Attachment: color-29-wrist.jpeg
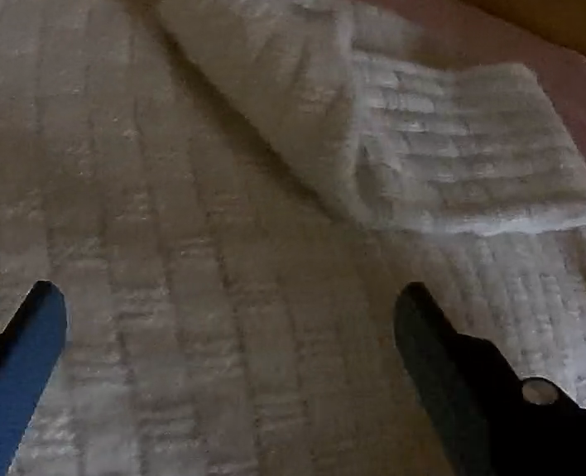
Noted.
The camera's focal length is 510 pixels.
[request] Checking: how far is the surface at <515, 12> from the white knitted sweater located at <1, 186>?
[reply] around 0.620 m
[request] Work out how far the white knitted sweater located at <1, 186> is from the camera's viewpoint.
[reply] around 0.163 m
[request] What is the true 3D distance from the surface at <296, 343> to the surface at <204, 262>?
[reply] around 0.046 m
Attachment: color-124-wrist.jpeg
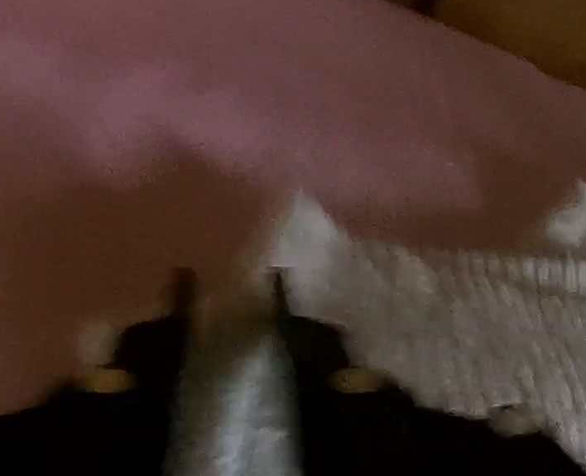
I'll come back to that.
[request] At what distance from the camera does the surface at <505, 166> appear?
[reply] around 0.304 m
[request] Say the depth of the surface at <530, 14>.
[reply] around 0.397 m
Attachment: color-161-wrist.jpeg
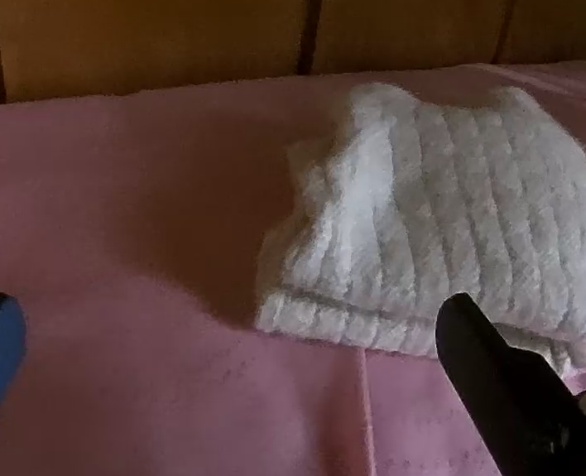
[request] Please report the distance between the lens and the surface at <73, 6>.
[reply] around 0.477 m
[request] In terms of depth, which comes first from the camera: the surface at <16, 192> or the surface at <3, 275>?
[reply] the surface at <3, 275>
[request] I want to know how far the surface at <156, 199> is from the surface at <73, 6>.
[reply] around 0.255 m
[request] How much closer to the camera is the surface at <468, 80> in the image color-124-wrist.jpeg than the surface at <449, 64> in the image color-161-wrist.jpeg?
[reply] 0.432 m
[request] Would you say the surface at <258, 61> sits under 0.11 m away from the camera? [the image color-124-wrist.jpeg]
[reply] no
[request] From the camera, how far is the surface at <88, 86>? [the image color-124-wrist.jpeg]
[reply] around 0.220 m
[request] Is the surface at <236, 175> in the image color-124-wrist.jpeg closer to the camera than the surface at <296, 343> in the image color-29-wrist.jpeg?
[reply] no
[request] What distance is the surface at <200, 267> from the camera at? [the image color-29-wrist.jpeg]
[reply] around 0.187 m
